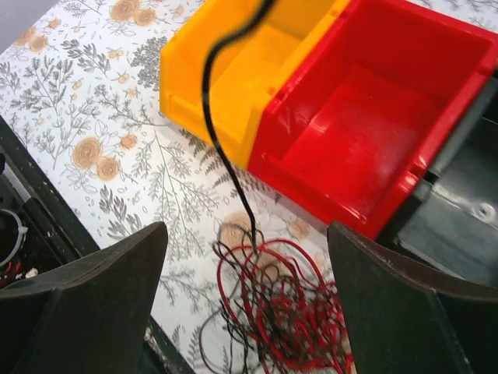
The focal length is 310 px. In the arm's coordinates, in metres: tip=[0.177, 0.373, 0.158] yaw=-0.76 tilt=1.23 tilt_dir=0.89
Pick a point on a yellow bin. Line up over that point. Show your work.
Yellow bin: at (253, 68)
Where the gripper would land: (282, 262)
Offset right in the image ≈ -0.024 m
Offset up in the image ≈ 0.215 m
Image right, in the arm's axes = (cos(yaw), sin(yaw)) = (cos(-0.76), sin(-0.76)) = (0.725, -0.689)
Image up, in the arm's axes = (-sin(yaw), cos(yaw)) = (0.689, 0.725)
Move = offset right × image right + offset up × image up = -0.024 × (0.725, -0.689) + 0.215 × (0.689, 0.725) = (0.131, 0.172) m
Target = tip + move = (0.177, 0.373) + (0.131, 0.172) = (0.308, 0.545) m
Distance to move = √(0.131² + 0.172²) = 0.216 m
Lined up before the move (within 0.02 m)? 0.216 ≥ 0.02, so no
